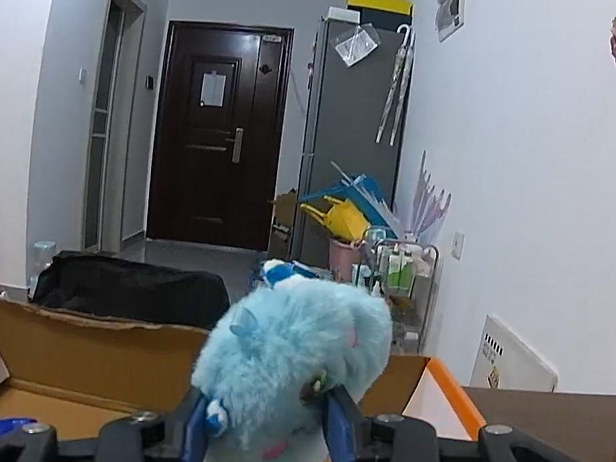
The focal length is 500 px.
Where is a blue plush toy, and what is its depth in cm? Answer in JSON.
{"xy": [301, 338], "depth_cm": 13.1}
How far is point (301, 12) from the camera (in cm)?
407.4
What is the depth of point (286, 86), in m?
4.283
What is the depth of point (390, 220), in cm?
217.0
